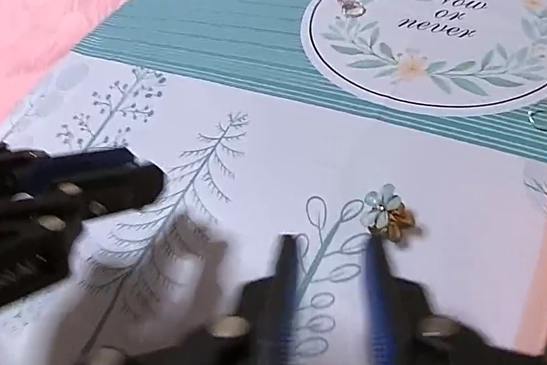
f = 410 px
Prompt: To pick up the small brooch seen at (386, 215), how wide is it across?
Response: 2.0 centimetres

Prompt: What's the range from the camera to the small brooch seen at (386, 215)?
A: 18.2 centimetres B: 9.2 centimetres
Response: A: 18.2 centimetres

